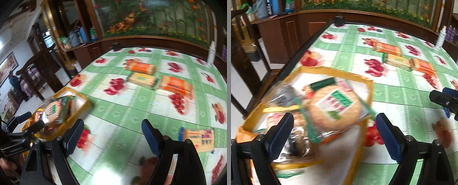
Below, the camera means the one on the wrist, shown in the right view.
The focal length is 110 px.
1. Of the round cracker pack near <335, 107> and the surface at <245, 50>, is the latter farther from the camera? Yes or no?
Yes
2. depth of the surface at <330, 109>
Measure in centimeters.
14.9 centimeters
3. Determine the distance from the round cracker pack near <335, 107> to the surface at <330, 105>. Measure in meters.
0.008 meters
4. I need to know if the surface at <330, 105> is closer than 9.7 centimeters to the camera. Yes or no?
No
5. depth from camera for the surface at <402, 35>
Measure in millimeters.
540 millimeters
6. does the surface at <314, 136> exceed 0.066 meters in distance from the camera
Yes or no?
Yes
